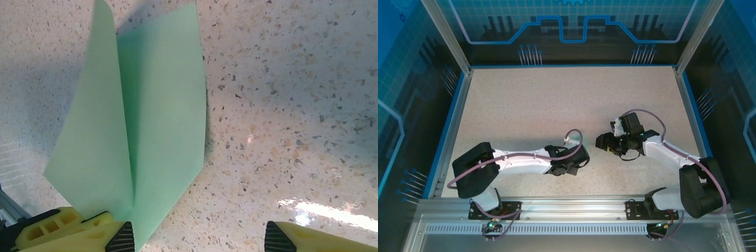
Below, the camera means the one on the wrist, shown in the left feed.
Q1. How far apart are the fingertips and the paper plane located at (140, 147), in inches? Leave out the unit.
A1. 5.2

